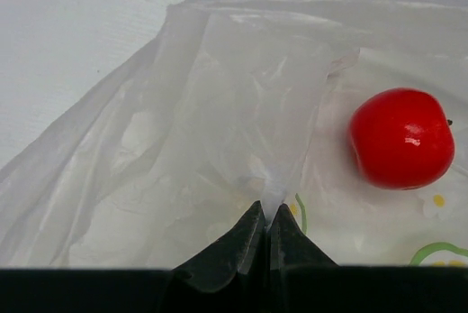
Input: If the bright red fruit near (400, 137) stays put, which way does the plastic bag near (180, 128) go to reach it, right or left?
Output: right
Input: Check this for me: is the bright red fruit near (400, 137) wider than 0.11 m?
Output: no
